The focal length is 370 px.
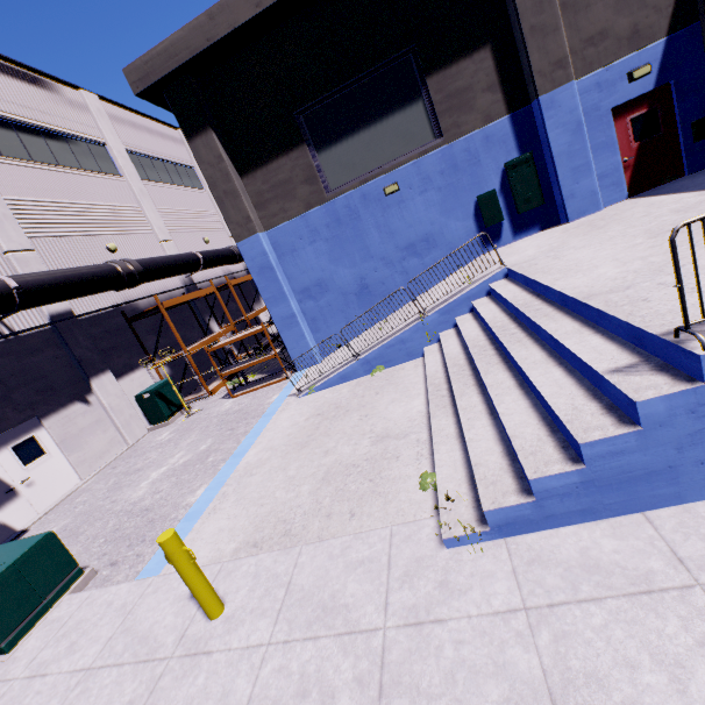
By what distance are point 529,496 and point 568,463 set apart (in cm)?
49

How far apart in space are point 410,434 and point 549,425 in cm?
278

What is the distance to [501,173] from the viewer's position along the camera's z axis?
1147 cm

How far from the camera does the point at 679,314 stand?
3.65 metres

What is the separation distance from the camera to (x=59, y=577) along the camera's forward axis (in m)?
6.02

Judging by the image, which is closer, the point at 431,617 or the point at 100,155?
the point at 431,617

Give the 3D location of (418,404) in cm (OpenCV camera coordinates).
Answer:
(133, 106, 754)

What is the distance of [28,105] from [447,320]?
18582 millimetres

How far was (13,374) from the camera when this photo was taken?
36.6 feet

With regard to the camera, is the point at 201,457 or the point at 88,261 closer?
the point at 201,457

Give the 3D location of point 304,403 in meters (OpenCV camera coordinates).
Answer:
(-1.35, 1.43, 10.42)

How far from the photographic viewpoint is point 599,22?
9.80 metres

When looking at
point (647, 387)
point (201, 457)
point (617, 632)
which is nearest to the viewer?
point (617, 632)

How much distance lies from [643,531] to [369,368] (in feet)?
24.6

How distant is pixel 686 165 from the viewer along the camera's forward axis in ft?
34.4

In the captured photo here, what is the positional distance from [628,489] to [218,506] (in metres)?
6.35

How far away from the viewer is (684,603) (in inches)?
106

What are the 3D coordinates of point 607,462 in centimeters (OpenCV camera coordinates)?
(229, 99, 335)

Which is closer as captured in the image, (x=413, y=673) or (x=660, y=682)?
(x=660, y=682)

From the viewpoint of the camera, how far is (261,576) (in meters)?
4.63

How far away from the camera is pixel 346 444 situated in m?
7.16

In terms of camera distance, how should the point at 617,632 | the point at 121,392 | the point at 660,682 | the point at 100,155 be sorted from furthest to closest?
the point at 100,155, the point at 121,392, the point at 617,632, the point at 660,682

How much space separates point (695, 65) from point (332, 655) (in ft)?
49.5
